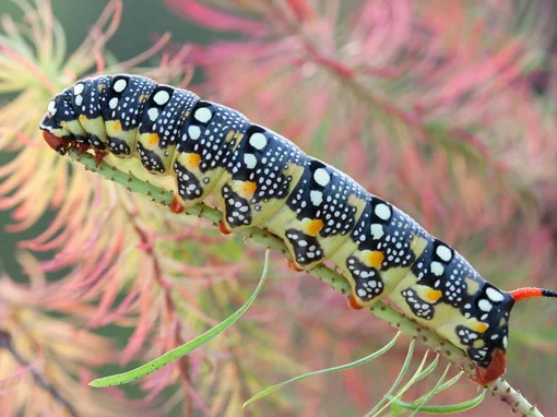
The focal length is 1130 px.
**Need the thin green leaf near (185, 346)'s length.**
Approximately 3.0 centimeters.

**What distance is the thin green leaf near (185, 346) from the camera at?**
That's 15.9 centimeters.

